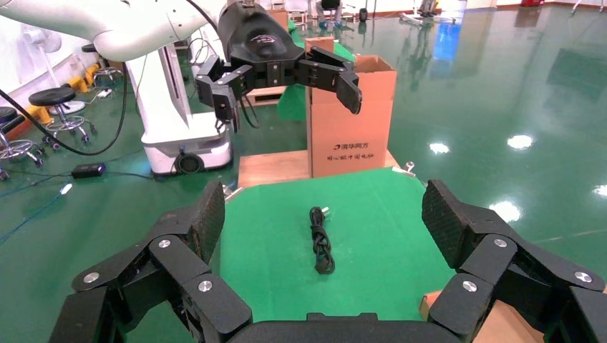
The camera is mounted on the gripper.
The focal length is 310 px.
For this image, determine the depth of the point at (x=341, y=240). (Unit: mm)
The point at (x=341, y=240) sits about 748 millimetres away.

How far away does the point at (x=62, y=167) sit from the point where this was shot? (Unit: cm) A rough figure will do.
Its depth is about 234 centimetres.

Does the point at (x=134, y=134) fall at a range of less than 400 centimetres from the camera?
Yes

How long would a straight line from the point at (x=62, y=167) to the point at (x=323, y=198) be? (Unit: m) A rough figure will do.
Approximately 2.39 metres.

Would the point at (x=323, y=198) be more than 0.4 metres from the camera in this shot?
Yes

